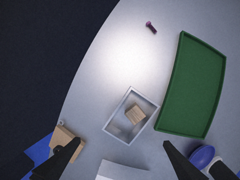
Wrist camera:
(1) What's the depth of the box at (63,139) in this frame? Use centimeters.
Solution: Approx. 28.1 cm.
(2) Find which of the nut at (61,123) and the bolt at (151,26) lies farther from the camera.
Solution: The nut.
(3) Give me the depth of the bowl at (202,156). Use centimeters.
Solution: Approx. 27.0 cm.
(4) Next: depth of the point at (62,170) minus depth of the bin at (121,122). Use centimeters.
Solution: Approx. -21.3 cm.
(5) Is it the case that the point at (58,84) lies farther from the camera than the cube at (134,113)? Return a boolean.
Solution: True
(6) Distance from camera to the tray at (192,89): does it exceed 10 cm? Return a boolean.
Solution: True
